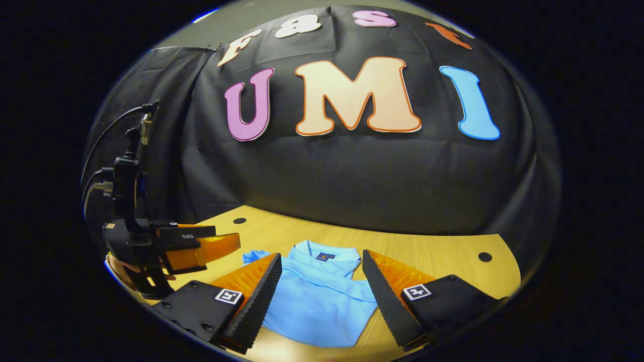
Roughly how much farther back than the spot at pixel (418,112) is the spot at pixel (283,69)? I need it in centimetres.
7.2 cm
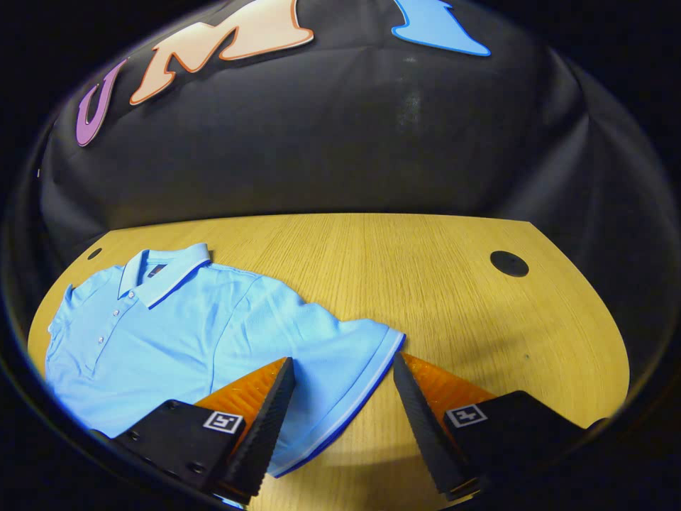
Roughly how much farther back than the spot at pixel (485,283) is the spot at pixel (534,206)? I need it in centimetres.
12.8 cm
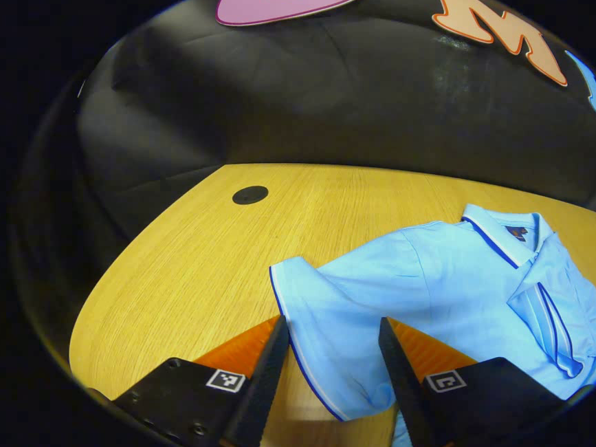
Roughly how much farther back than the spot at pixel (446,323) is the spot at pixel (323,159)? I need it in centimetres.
26.3 cm
